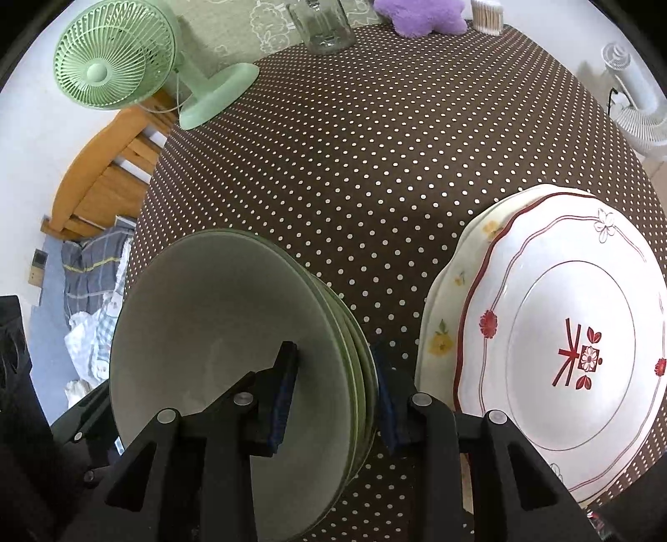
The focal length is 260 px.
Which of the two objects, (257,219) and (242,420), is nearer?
(242,420)

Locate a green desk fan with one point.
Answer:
[109, 70]

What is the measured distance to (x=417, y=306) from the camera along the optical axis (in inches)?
6.15

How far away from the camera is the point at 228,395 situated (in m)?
0.077

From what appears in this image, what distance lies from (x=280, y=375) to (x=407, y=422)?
48 mm

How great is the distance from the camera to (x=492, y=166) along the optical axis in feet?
0.521

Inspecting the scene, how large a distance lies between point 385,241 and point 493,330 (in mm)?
97

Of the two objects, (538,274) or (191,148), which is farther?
(191,148)

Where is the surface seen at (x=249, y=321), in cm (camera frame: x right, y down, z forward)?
(-4.0, 1.8, 12.0)

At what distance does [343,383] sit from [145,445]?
6.2 cm

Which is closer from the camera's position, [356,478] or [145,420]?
[145,420]

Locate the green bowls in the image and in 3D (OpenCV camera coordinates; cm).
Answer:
[234, 333], at (-5.0, 2.5, 12.4)

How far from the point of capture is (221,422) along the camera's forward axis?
2.49 inches

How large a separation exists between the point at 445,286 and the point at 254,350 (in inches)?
3.92

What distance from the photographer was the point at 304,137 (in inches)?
8.85

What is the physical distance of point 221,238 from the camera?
0.090 meters

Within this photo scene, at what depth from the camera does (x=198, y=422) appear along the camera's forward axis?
68 mm

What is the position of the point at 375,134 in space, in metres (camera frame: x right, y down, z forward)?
(0.040, -0.136, 0.200)

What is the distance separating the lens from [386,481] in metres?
0.132
